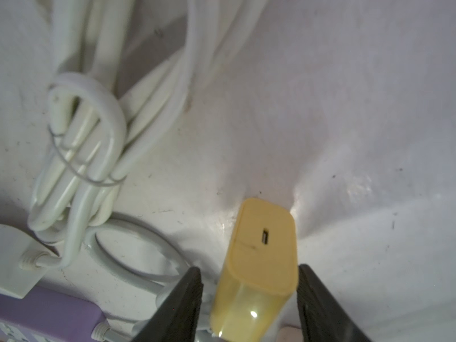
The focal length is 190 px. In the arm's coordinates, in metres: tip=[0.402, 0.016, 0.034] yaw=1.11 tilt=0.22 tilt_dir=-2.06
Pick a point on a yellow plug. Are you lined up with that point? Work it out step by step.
Yellow plug: pixel (259, 277)
Going straight down, the gripper lands at: (248, 278)
Gap right in the picture ≈ 0.008 m
Gap up in the picture ≈ 0.027 m
Picture right, in the arm's axes = (cos(yaw), sin(yaw)) = (cos(1.11), sin(1.11)) = (0.445, 0.896)
Picture up, in the arm's axes = (-sin(yaw), cos(yaw)) = (-0.896, 0.445)
Move = gap right · picture right + gap up · picture up = 0.008 · (0.445, 0.896) + 0.027 · (-0.896, 0.445) = (-0.021, 0.019) m
New position = tip + move = (0.402, 0.016) + (-0.021, 0.019) = (0.381, 0.035) m
Length of the move = √((-0.021)² + 0.019²) = 0.028 m
Lined up (within 0.02 m)? 0.028 ≥ 0.02, so no
